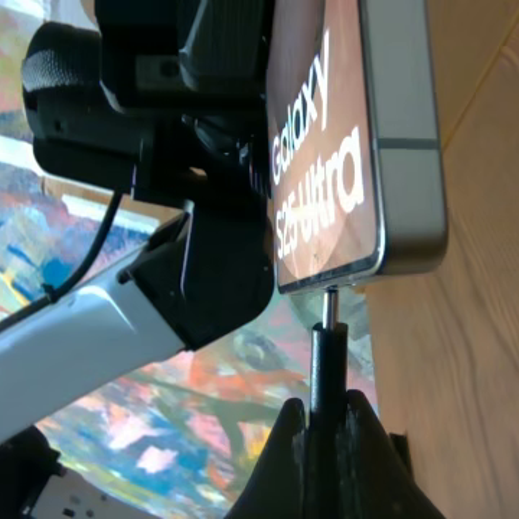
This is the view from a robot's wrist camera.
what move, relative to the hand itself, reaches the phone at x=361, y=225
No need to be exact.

Right by 0.01 m; up by 0.05 m; back by 0.02 m

